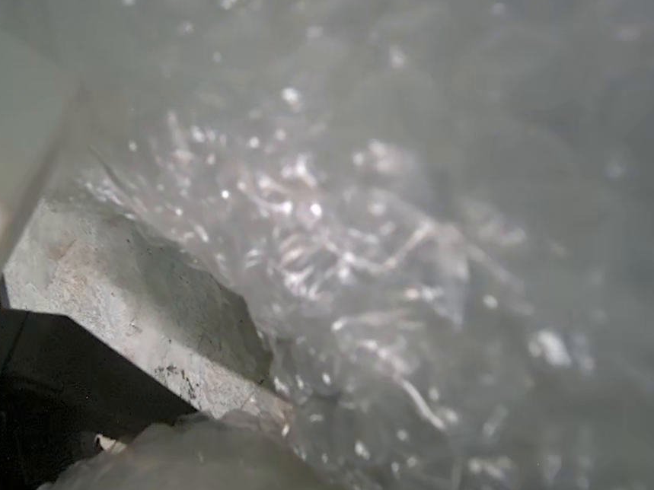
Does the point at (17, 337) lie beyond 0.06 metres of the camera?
yes
